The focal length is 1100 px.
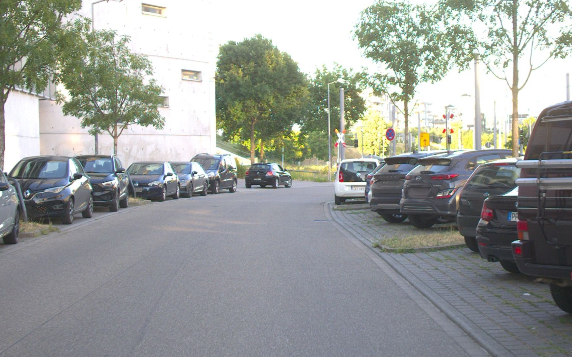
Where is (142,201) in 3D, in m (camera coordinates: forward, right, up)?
(35.67, -4.64, -0.73)

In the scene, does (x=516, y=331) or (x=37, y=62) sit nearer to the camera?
(x=516, y=331)

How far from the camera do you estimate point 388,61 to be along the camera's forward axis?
34.0 metres

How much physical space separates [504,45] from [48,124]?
29.9 metres

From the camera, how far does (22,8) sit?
20.7 metres

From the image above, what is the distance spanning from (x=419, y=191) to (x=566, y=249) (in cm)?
1252

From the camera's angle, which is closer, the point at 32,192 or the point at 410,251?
the point at 410,251

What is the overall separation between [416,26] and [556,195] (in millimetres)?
24951

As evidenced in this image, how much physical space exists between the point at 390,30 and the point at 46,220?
47.5 feet

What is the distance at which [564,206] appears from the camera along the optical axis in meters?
9.41

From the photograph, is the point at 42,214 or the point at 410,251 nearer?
the point at 410,251

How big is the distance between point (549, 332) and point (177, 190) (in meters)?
32.0

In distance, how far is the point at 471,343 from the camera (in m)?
9.27

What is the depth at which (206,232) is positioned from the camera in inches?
888

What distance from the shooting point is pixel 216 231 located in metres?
22.8

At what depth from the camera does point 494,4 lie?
2093 cm

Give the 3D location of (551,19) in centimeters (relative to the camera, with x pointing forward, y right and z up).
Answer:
(1932, 465, 277)

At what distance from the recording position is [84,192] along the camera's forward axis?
25371 mm

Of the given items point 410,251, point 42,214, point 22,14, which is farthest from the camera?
point 42,214

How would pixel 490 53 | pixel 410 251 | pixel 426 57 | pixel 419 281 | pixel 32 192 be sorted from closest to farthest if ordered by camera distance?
pixel 419 281, pixel 410 251, pixel 490 53, pixel 32 192, pixel 426 57

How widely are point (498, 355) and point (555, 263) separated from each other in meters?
1.27

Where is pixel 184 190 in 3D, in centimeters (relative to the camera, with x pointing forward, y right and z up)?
(4236, -388, -48)

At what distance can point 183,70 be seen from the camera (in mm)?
57689
